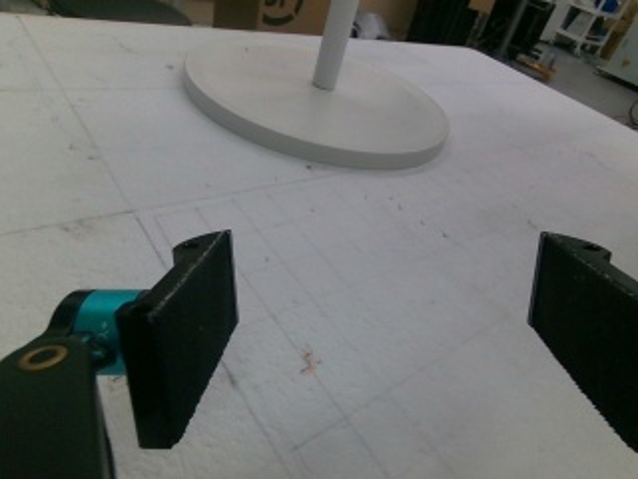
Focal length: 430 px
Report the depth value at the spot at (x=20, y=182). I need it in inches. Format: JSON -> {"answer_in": 7.7}
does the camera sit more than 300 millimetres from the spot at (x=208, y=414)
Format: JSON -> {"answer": false}
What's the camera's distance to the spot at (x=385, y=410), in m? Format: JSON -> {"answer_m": 0.149}
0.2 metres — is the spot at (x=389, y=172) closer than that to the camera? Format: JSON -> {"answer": false}
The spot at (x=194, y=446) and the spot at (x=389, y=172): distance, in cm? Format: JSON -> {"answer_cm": 20.8}
